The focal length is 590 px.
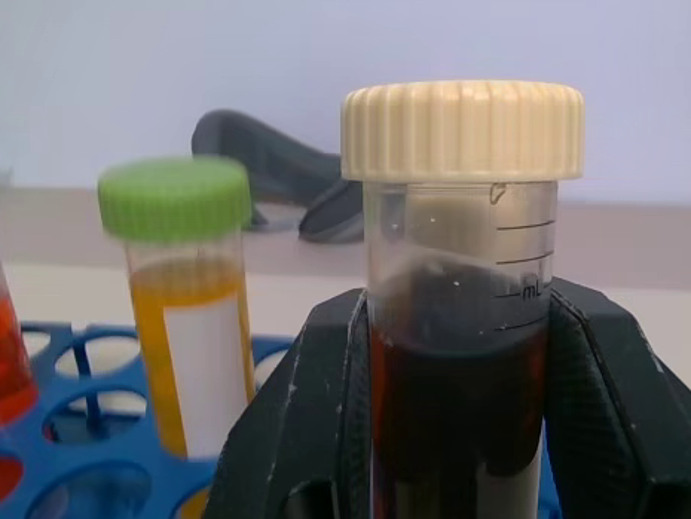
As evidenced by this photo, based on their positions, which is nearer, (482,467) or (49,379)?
(482,467)

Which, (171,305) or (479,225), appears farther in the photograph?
(171,305)

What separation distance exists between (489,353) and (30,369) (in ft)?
0.538

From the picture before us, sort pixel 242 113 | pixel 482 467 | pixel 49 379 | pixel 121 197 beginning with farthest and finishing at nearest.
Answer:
pixel 242 113 > pixel 49 379 > pixel 121 197 > pixel 482 467

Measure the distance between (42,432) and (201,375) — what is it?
0.189 feet

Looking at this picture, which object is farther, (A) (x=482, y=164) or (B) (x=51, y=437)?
(B) (x=51, y=437)

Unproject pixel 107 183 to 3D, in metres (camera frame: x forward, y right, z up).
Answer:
(0.145, -0.057, 0.018)

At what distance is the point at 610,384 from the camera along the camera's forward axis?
64mm

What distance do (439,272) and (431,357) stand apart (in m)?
0.011

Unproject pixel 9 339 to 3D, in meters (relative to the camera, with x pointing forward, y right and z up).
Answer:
(0.177, -0.098, -0.024)

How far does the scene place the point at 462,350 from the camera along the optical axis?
75 millimetres

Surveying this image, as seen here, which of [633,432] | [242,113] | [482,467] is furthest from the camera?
[242,113]

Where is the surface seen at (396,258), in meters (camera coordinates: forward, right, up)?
(0.078, 0.007, 0.000)

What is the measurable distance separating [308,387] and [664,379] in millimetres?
40

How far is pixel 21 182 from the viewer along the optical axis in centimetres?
61.9

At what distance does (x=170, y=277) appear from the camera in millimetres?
148

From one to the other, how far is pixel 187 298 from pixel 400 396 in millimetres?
85

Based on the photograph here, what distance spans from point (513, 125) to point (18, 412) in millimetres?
174

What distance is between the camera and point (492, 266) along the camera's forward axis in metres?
0.073

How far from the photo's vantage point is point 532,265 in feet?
0.247

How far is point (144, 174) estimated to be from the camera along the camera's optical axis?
151mm

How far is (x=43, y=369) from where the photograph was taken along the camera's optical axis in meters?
0.204

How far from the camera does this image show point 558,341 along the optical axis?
7.9cm
